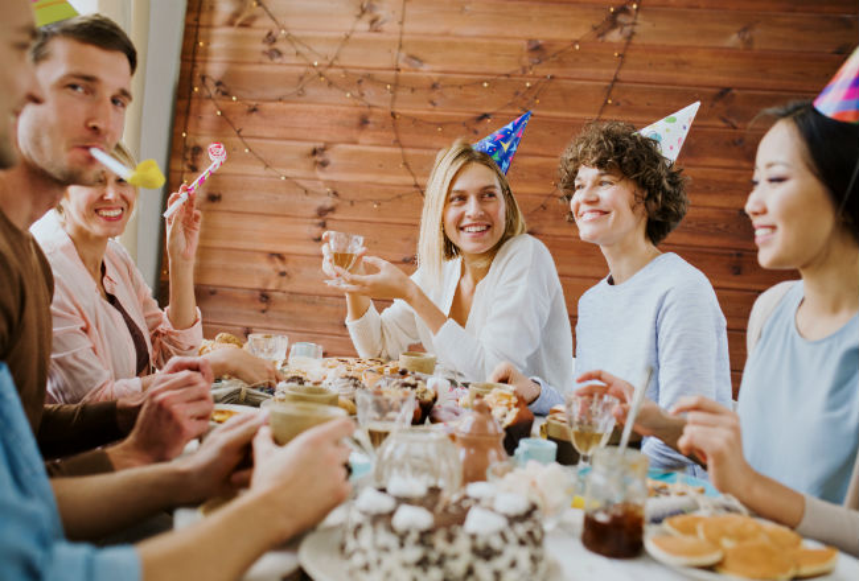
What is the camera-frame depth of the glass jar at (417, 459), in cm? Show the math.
Edges: (373, 468), (461, 468)
True size across the line of sight ≈ 11.8 cm
Size in pixels = 461 - 373 = 88 px
Focal length ≈ 620 px
Depth = focal length · true size / size in pixels = 620 · 11.8 / 88 = 83.1 cm
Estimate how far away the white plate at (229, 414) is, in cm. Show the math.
Edges: (212, 409), (256, 409)
True size across the line of sight ≈ 9.2 cm
Size in pixels = 256 - 212 = 44 px
Depth = focal length · true size / size in pixels = 620 · 9.2 / 44 = 129.6 cm
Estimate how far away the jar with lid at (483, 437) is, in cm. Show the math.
Edges: (473, 406), (486, 479)
True size across the line of sight ≈ 11.3 cm
Size in pixels = √((486 - 473)² + (479 - 406)²) = 74 px
Depth = focal length · true size / size in pixels = 620 · 11.3 / 74 = 94.7 cm
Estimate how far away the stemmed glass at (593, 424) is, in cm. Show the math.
Edges: (588, 395), (588, 463)
True size across the line of sight ≈ 11.9 cm
Size in pixels = 463 - 395 = 68 px
Depth = focal length · true size / size in pixels = 620 · 11.9 / 68 = 108.5 cm
